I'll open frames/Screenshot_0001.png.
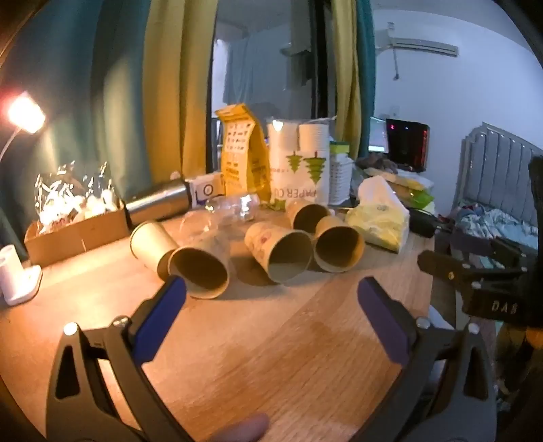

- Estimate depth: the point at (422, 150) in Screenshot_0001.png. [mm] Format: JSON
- {"answer_mm": 1474}
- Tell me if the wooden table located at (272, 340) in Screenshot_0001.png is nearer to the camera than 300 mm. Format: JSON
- {"answer": true}
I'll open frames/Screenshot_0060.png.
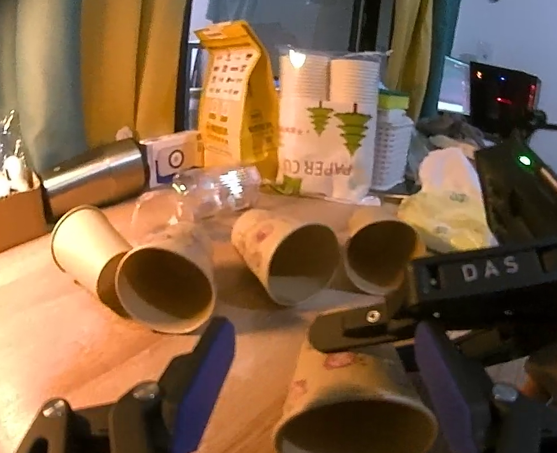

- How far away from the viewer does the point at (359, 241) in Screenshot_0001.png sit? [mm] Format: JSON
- {"answer_mm": 273}
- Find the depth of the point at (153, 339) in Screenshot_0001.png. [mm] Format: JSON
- {"answer_mm": 68}
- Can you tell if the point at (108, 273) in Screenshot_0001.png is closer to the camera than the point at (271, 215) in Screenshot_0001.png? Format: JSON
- {"answer": true}
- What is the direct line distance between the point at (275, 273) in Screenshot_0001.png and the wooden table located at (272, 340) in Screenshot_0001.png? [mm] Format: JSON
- {"answer_mm": 108}
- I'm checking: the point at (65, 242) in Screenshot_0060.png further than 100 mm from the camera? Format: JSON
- {"answer": true}
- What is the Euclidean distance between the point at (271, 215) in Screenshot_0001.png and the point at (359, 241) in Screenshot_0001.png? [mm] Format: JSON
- {"answer_mm": 250}
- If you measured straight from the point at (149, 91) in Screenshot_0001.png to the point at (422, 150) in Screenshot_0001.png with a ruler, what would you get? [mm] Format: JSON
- {"answer_mm": 2062}
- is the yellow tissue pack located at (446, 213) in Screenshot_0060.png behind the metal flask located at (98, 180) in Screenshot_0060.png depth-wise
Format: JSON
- {"answer": false}
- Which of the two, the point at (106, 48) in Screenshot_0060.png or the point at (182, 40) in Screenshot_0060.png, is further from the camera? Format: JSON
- {"answer": "point at (182, 40) in Screenshot_0060.png"}
